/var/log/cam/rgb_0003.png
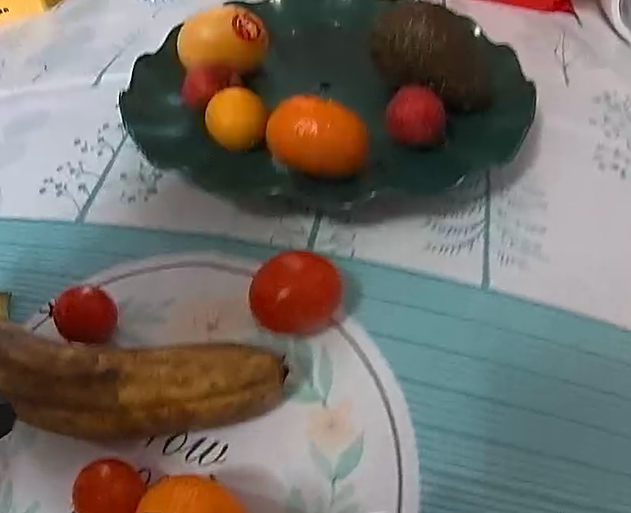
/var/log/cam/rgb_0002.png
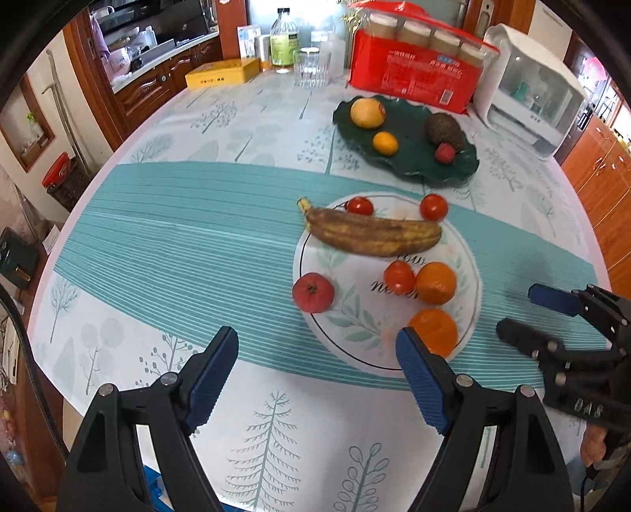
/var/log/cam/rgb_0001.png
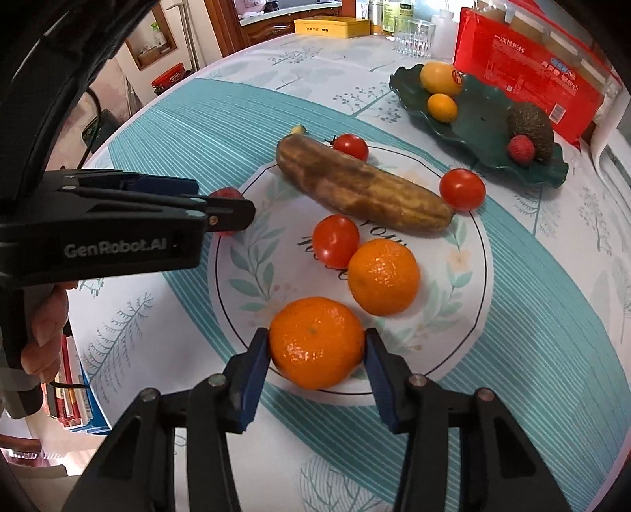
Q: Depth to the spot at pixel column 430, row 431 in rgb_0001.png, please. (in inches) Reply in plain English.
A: The spot at pixel column 430, row 431 in rgb_0001.png appears at a camera distance of 2.0 inches.
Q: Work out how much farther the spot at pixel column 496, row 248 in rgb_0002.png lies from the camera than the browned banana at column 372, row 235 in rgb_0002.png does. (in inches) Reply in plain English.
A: Along the optical axis, the spot at pixel column 496, row 248 in rgb_0002.png is offset behind the browned banana at column 372, row 235 in rgb_0002.png by 1.4 inches.
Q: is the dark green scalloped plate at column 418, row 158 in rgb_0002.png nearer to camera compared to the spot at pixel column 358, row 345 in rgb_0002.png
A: nope
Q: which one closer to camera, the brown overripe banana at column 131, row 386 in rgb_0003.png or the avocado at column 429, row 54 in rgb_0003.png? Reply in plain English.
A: Out of the brown overripe banana at column 131, row 386 in rgb_0003.png and the avocado at column 429, row 54 in rgb_0003.png, closest to the camera is the brown overripe banana.
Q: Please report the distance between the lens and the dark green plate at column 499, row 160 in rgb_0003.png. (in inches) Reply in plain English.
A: Judging by eye, the dark green plate at column 499, row 160 in rgb_0003.png is 9.0 inches from the camera.
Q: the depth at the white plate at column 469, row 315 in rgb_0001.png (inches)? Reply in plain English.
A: The range from the camera to the white plate at column 469, row 315 in rgb_0001.png is 5.1 inches.
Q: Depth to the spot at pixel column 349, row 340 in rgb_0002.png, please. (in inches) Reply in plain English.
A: The spot at pixel column 349, row 340 in rgb_0002.png appears at a camera distance of 7.9 inches.
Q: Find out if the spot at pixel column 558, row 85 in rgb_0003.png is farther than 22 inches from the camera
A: nope
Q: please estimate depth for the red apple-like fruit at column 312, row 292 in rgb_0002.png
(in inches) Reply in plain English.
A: Looking through the camera, the red apple-like fruit at column 312, row 292 in rgb_0002.png is about 7.5 inches away.
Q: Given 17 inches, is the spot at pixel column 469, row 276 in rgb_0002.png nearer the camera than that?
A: yep
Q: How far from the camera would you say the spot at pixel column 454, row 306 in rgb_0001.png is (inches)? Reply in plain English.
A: The camera is separated from the spot at pixel column 454, row 306 in rgb_0001.png by 5.2 inches.
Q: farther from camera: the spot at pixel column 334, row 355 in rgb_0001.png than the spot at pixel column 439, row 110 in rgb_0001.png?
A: nope
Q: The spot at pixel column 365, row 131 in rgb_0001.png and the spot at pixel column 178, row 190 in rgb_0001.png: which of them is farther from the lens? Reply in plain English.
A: Depth comparison of the spot at pixel column 365, row 131 in rgb_0001.png and the spot at pixel column 178, row 190 in rgb_0001.png: the farther is the spot at pixel column 365, row 131 in rgb_0001.png.
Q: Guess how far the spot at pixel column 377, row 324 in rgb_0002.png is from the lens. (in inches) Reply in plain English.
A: Looking through the camera, the spot at pixel column 377, row 324 in rgb_0002.png is about 8.1 inches away.
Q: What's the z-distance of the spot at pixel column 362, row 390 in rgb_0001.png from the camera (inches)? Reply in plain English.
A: The camera's distance to the spot at pixel column 362, row 390 in rgb_0001.png comes out to 4.8 inches.
